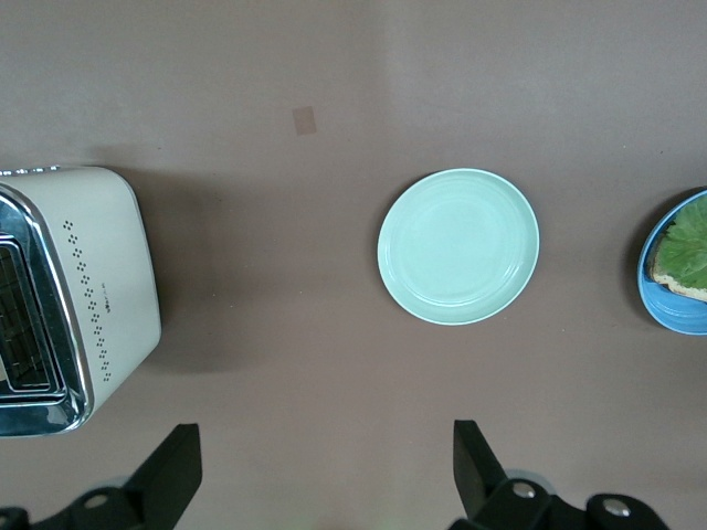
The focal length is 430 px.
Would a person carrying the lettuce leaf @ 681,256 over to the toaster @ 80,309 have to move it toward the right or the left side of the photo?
left
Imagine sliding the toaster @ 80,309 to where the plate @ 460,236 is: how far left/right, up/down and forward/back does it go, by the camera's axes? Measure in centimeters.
39 centimeters right / 8 centimeters up / 14 centimeters forward
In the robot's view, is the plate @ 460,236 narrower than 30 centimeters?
yes
